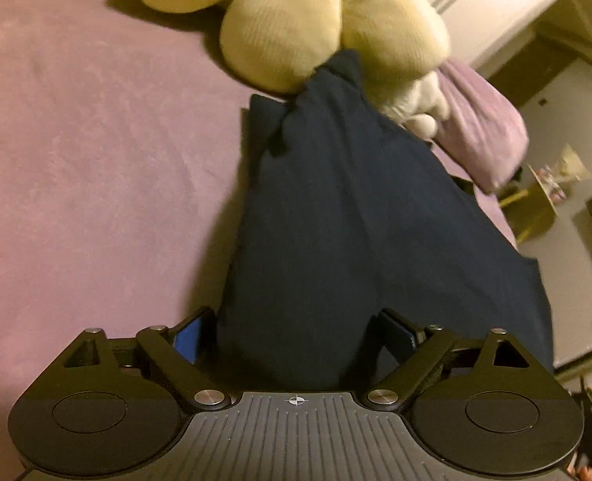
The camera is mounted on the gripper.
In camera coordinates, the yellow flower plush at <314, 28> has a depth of 264 millimetres.
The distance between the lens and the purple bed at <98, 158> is 147 millimetres.
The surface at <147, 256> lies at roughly 140 millimetres from the camera.
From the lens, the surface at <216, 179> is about 196 millimetres away.
